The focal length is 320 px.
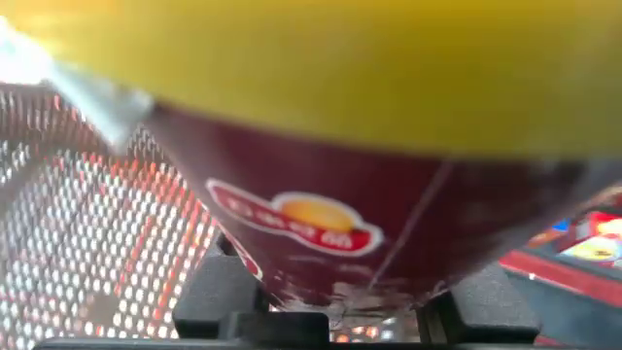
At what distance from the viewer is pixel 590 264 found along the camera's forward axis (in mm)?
494

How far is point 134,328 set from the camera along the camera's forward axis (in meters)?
0.262

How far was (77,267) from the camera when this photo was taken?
0.959 feet

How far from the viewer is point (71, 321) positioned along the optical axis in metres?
0.271

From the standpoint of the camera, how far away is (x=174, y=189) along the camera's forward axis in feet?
1.033

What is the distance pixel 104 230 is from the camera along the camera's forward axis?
0.305 meters

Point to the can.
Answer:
(330, 194)

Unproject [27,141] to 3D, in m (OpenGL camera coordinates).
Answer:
(-0.318, 0.043, -0.353)

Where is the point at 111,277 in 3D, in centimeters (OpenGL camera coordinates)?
(-18.0, -8.8, -28.4)

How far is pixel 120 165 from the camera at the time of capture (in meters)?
0.339

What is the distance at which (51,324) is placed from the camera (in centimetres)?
27.2
